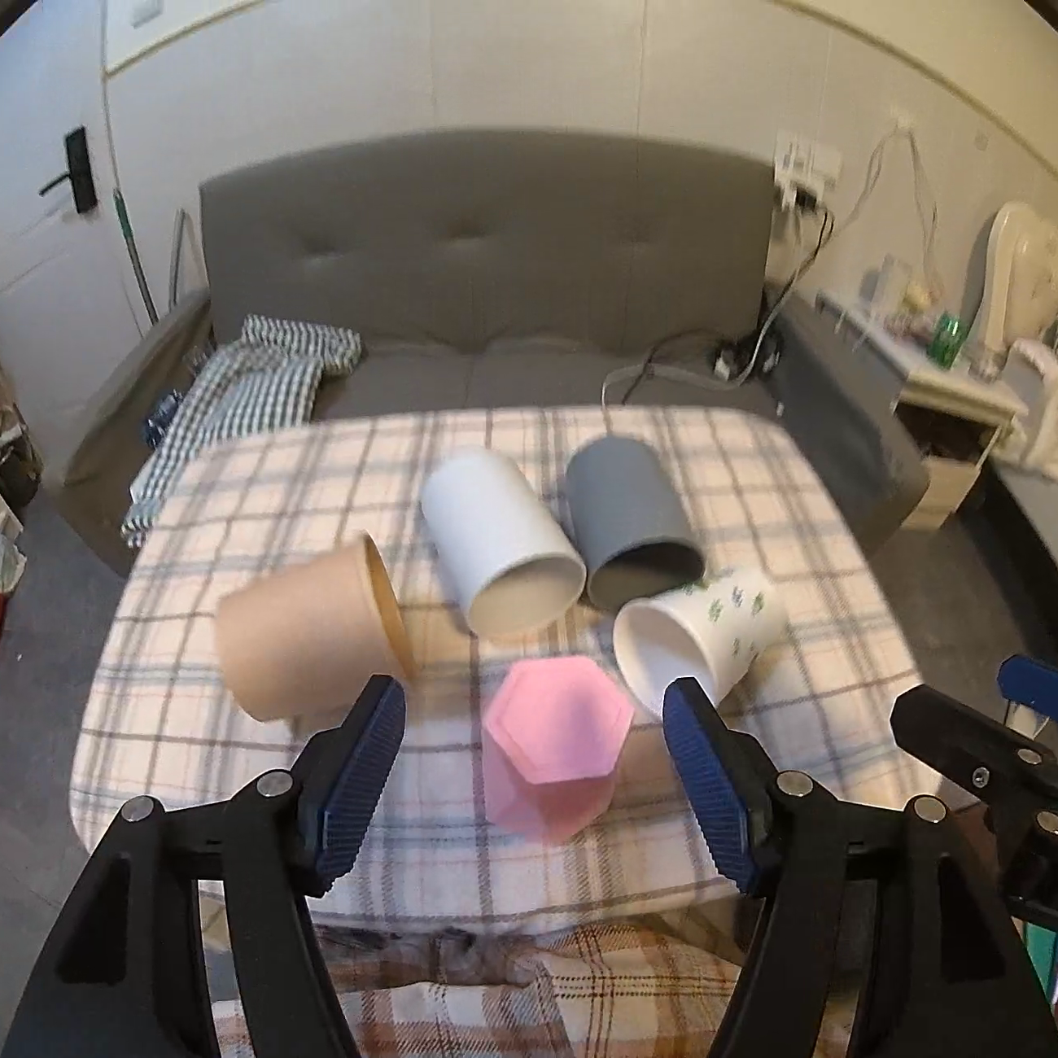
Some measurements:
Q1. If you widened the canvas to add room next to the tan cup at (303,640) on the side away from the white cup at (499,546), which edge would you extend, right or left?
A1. left

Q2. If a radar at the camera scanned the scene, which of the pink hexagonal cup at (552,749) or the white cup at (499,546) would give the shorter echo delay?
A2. the pink hexagonal cup

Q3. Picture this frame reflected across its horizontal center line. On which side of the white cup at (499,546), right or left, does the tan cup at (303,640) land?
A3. left

